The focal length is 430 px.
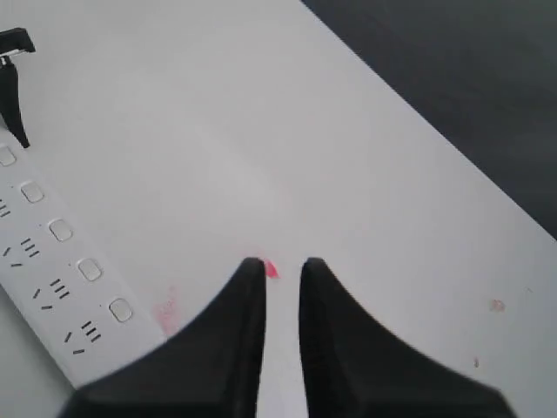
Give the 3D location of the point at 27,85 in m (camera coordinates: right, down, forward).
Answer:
(-0.249, -0.105, 0.431)

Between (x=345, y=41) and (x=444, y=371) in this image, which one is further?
(x=345, y=41)

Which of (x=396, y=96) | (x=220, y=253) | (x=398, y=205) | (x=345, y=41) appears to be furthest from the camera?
(x=345, y=41)

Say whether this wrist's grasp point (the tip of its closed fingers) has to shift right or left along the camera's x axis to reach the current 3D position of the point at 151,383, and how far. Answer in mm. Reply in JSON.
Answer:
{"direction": "left", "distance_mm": 18}

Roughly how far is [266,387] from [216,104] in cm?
29.3

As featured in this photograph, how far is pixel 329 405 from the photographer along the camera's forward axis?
69 mm

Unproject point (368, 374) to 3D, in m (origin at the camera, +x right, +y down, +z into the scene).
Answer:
(0.013, 0.026, 0.062)

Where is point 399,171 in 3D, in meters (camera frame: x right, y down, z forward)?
(0.143, -0.024, 0.507)

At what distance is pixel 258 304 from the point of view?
0.096 metres

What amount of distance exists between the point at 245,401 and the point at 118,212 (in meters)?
0.361

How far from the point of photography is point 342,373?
0.205 feet

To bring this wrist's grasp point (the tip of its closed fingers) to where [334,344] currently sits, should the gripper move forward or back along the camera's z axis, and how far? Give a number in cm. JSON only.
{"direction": "back", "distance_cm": 4.7}

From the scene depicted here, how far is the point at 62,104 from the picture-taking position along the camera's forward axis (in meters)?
0.432

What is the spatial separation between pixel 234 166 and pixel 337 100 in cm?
16.5

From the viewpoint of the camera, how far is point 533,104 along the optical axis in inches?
29.17

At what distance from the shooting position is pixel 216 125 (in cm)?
46.8

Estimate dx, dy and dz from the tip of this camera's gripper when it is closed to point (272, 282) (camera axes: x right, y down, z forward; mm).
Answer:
(-6, 54, 291)

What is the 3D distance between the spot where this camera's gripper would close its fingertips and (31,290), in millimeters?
286

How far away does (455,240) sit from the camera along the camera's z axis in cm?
48.7

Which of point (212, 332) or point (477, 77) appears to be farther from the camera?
point (477, 77)

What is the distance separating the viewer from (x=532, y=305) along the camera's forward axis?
47.6cm

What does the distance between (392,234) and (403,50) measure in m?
0.504

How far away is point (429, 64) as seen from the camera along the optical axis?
822 mm

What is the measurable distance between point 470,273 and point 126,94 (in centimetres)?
41.8

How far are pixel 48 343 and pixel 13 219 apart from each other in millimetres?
104

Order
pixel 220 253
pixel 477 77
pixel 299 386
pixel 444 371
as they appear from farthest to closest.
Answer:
pixel 477 77 > pixel 220 253 > pixel 299 386 > pixel 444 371
